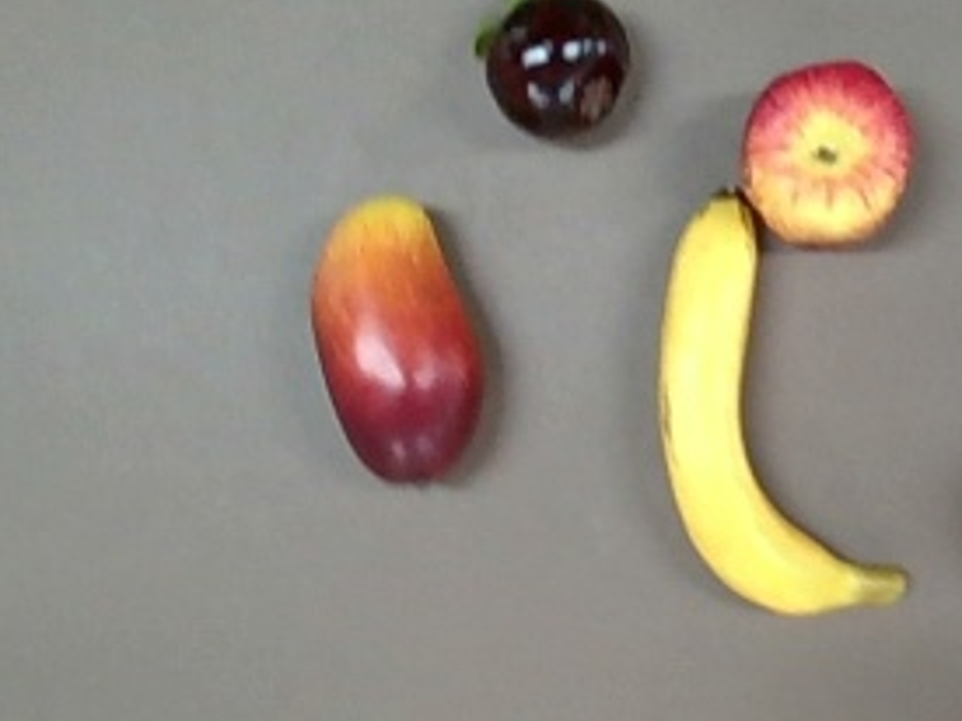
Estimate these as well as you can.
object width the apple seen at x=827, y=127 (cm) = 6.6
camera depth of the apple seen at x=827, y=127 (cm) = 53.3
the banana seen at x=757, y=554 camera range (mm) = 583
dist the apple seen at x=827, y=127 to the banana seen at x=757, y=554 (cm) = 17.8
